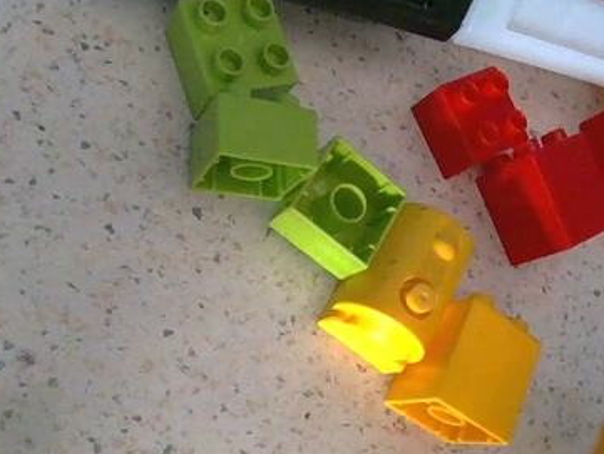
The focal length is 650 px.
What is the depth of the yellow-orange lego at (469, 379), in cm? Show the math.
Actual size ≈ 4.7 cm
Edge pixels: (436, 435), (507, 317)
Size in the image = sqrt((507 - 436)^2 + (435 - 317)^2) = 138 px
Depth = focal length * actual size / size in the image = 650 * 4.7 / 138 = 22.1 cm
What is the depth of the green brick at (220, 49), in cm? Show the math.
Actual size ≈ 3.5 cm
Edge pixels: (176, 64), (281, 30)
Size in the image = sqrt((281 - 176)^2 + (64 - 30)^2) = 110 px
Depth = focal length * actual size / size in the image = 650 * 3.5 / 110 = 20.7 cm
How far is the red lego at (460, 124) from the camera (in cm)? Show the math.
Actual size ≈ 3.5 cm
Edge pixels: (427, 141), (510, 101)
Size in the image = sqrt((510 - 427)^2 + (141 - 101)^2) = 92 px
Depth = focal length * actual size / size in the image = 650 * 3.5 / 92 = 24.7 cm
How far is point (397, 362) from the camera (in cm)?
21.8
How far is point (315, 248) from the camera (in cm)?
21.2
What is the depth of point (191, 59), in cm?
19.9
